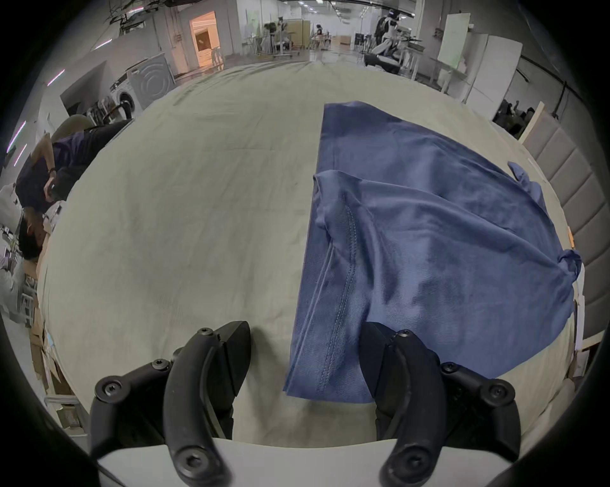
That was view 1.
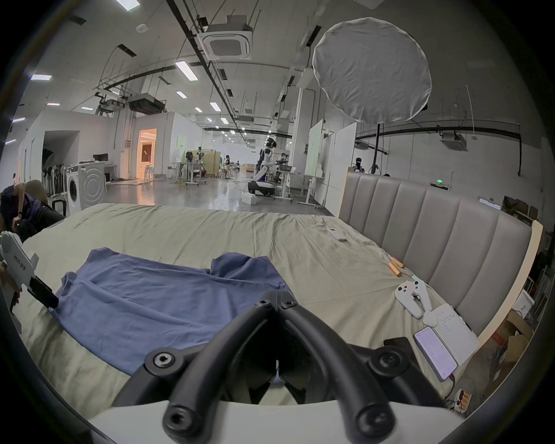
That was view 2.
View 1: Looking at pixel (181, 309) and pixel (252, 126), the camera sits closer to pixel (181, 309).
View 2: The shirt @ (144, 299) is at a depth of 27cm.
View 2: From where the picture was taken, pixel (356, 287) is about 44cm away.
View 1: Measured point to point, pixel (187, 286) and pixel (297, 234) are 9cm apart.
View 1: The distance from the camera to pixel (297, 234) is 13cm.
